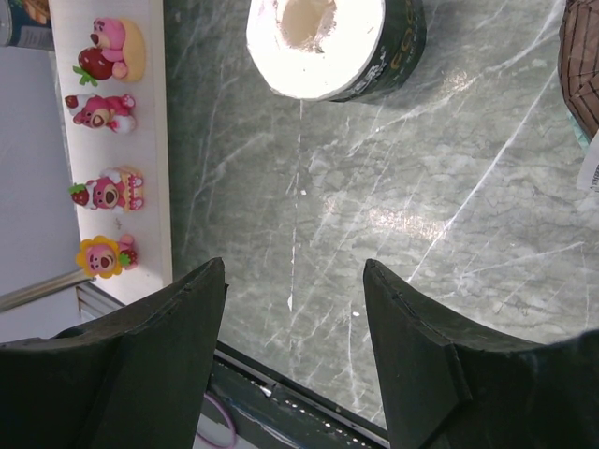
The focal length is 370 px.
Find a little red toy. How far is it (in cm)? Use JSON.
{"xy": [92, 111], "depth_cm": 37.9}
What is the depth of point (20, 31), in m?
0.44
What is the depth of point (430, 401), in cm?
7.0
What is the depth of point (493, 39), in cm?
26.8
